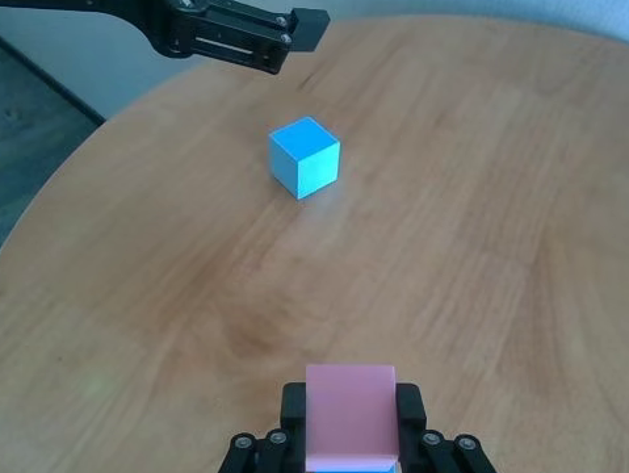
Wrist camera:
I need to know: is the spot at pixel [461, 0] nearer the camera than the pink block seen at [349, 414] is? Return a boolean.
False

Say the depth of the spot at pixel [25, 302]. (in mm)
262 mm

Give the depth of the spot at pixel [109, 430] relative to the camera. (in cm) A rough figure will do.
22 cm

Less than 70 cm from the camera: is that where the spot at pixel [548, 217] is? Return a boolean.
True

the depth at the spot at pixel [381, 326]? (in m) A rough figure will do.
0.26 m

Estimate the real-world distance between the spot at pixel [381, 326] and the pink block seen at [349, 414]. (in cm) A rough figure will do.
10 cm

